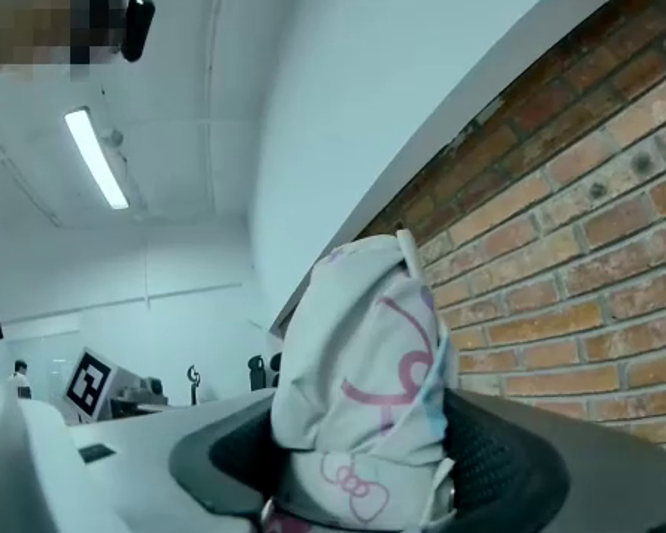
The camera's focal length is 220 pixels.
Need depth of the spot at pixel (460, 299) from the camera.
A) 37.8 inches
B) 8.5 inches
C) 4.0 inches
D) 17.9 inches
D)
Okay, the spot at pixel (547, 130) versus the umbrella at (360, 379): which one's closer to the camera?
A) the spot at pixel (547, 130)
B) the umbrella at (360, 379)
B)
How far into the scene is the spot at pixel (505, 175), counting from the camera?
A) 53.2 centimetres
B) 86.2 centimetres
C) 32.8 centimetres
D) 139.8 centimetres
C)
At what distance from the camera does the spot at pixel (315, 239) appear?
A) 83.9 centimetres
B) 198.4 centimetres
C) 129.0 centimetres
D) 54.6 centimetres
A)
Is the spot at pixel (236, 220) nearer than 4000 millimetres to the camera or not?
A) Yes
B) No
A)
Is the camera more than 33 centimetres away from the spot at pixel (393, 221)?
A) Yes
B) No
A)
